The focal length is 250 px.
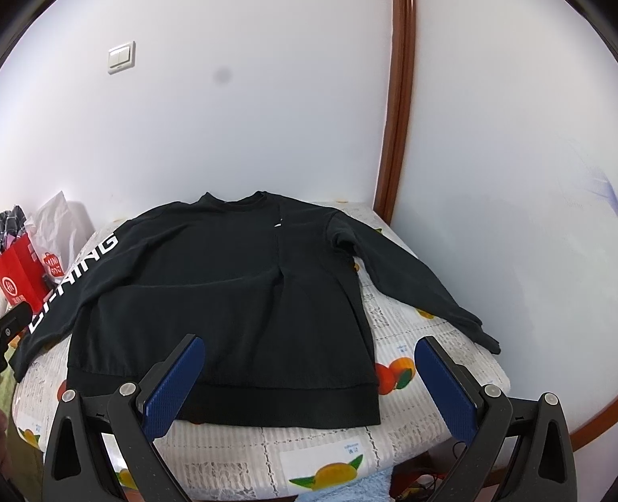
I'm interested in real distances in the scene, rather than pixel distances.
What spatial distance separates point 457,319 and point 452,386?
39.0 cm

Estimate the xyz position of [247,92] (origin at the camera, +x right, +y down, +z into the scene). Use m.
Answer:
(-0.161, -0.426, 0.546)

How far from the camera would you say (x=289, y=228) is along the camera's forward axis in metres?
0.602

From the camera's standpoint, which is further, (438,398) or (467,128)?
(467,128)

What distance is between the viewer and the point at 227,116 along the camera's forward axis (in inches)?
22.51

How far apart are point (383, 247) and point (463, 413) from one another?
1.719ft

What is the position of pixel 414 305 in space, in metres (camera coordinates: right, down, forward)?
(0.196, 0.098, 0.418)

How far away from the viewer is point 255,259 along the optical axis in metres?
0.500

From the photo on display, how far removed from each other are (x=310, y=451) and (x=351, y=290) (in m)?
0.277

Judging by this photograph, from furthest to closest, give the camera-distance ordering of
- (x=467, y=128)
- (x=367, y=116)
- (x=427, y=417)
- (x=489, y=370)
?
1. (x=367, y=116)
2. (x=467, y=128)
3. (x=489, y=370)
4. (x=427, y=417)

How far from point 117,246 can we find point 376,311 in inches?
24.88

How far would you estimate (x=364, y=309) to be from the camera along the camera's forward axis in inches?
15.52

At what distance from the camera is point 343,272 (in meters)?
0.469

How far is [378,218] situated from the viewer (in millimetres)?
711

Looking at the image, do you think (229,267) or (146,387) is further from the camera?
(229,267)

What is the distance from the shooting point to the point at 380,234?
0.609m

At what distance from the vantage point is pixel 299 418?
0.247 metres

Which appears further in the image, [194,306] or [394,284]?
[394,284]

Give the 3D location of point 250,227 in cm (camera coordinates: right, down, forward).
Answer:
(-14.5, -5.9, 60.5)

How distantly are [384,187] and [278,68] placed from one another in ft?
1.593

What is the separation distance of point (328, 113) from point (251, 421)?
0.721 metres

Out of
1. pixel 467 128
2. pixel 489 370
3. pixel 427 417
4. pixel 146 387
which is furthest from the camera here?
pixel 467 128

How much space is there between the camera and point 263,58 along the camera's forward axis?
49.6 centimetres
